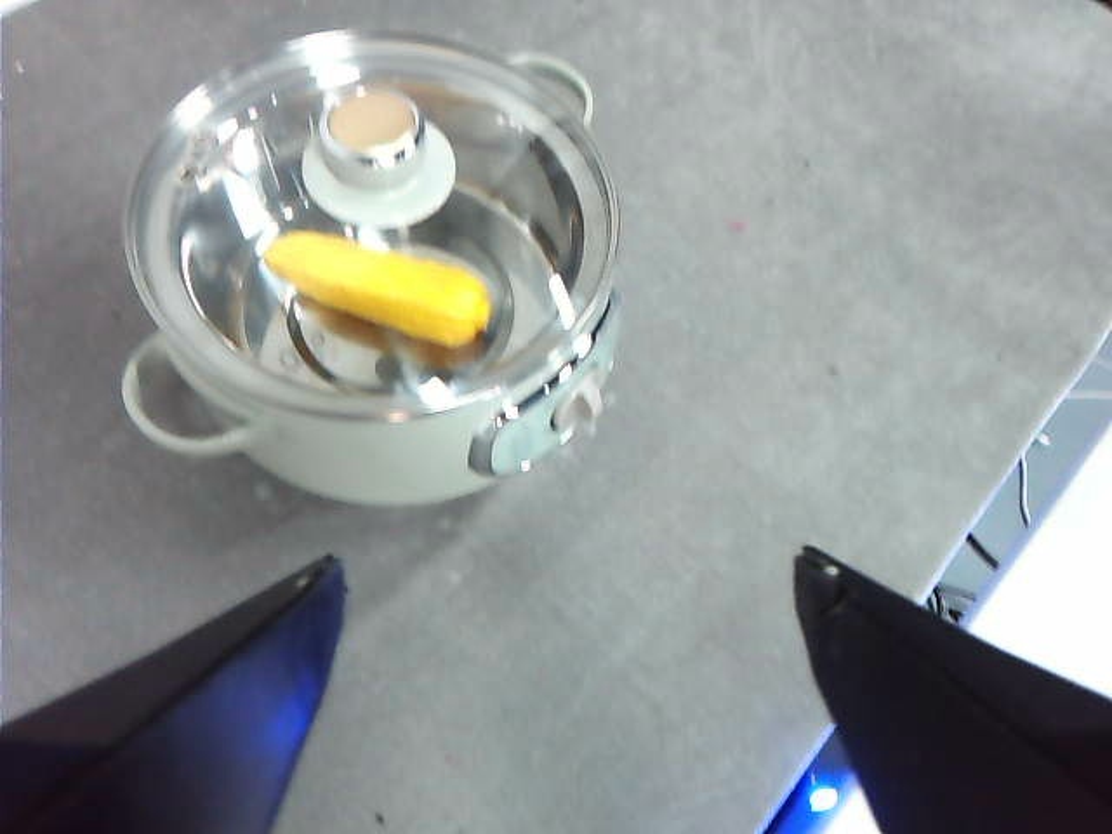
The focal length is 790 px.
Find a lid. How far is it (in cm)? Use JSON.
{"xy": [426, 148], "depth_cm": 37.1}
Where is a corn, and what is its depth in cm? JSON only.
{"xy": [430, 299], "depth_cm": 42.7}
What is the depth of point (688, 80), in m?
0.649
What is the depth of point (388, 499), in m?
0.447
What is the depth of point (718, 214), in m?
0.593
